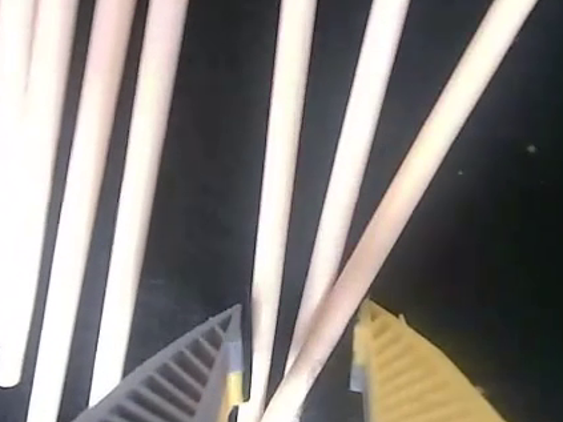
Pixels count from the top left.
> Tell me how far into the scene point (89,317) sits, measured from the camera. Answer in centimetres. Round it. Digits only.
14
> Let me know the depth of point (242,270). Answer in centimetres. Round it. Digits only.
13
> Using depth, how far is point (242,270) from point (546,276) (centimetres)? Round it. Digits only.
6
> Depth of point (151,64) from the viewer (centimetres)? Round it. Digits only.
12
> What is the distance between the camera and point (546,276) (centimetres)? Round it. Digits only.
12
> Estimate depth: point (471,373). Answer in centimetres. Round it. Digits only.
13
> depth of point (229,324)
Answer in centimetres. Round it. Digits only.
12
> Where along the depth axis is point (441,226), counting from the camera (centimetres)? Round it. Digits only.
12
